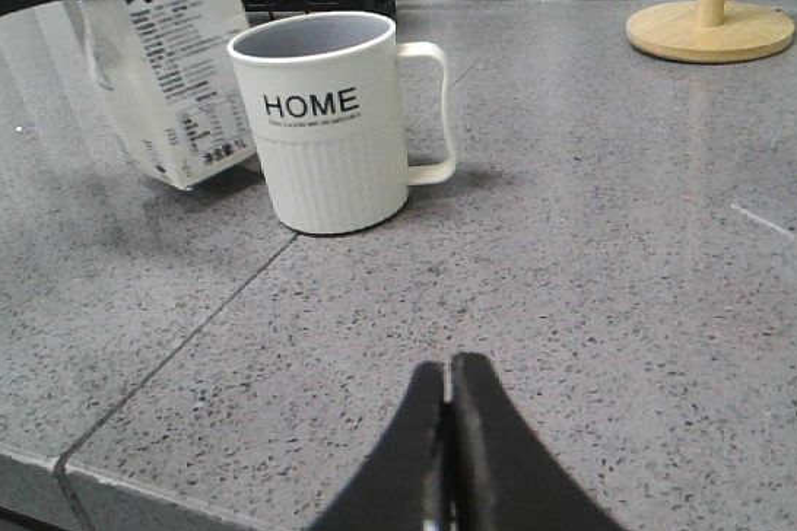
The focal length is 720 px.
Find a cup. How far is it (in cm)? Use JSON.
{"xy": [318, 72], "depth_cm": 32.3}
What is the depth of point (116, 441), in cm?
26.3
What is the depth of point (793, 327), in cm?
28.2
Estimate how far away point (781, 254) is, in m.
0.32
